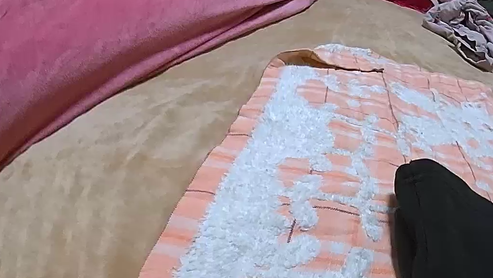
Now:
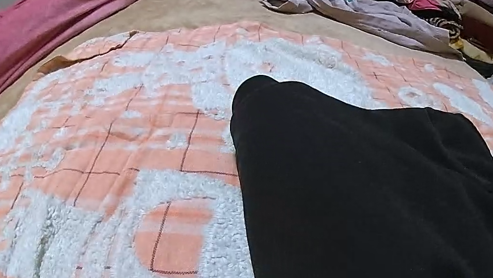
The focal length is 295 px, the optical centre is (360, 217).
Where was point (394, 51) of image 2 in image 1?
out of view
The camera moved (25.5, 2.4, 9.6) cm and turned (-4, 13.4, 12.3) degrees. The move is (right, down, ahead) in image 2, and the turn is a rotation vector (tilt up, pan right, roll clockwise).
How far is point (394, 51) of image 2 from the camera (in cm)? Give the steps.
In image 1: out of view, so can't triangulate
Depth ≈ 58.1 cm
